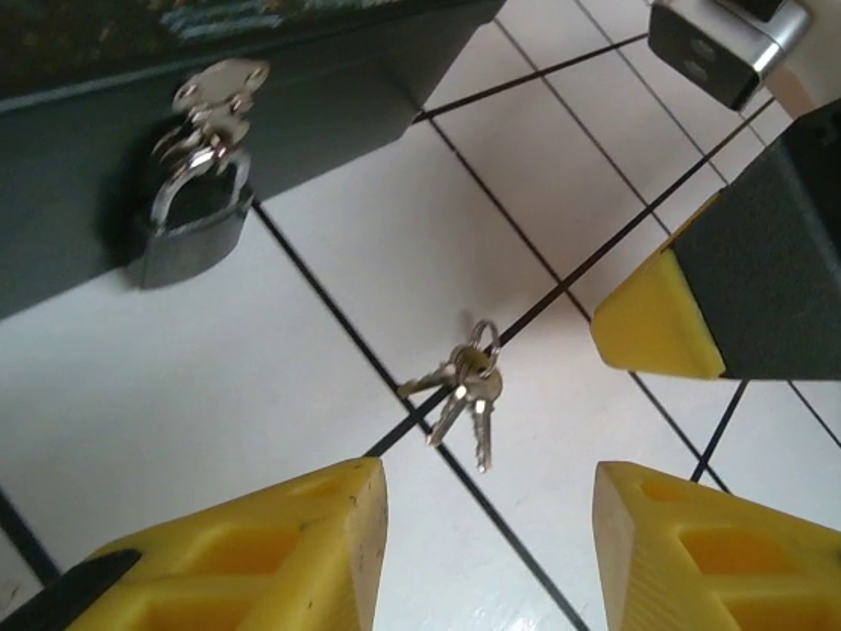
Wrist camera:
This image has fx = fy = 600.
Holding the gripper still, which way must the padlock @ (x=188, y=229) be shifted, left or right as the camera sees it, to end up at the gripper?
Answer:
right
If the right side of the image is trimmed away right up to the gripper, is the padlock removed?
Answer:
no
